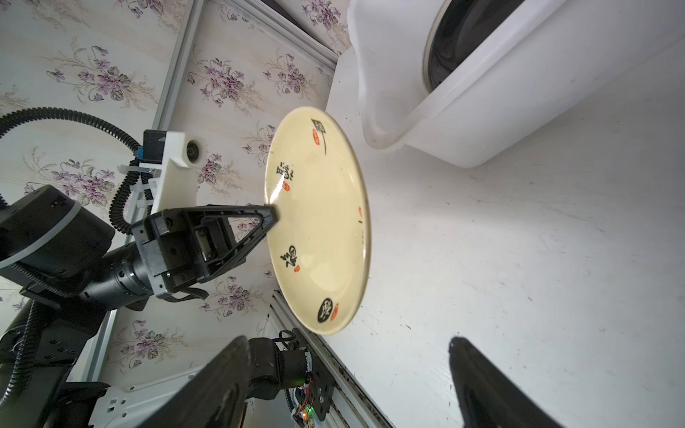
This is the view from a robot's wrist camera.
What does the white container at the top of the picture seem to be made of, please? It seems to be made of plastic.
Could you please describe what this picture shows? A black robot arm holds a cream plate with a floral pattern above a scuffed white surface, with a white container at the top and flower-patterned wallpaper behind.
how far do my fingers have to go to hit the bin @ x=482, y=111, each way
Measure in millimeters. 118 millimetres to the right, 68 millimetres up, 156 millimetres forward
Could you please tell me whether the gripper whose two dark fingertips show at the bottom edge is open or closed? It is open, with a wide gap between its fingertips.
